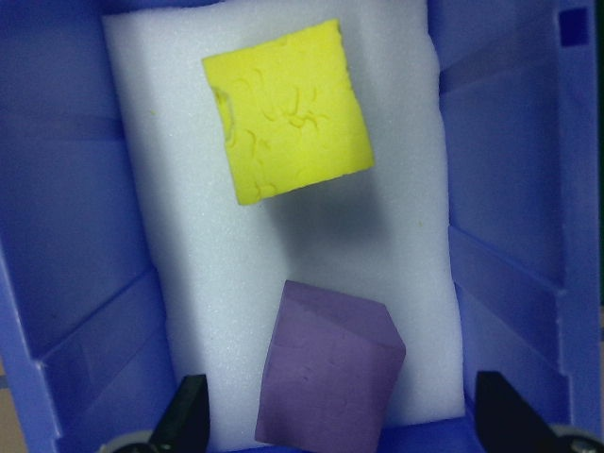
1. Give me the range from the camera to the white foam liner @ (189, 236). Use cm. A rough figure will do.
24 centimeters.
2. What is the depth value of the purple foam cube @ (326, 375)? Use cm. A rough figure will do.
20 centimeters.
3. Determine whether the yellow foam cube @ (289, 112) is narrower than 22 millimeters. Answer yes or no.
No.
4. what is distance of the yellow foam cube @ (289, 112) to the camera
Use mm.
173 millimeters.
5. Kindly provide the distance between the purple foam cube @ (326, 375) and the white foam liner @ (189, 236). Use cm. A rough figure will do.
11 centimeters.
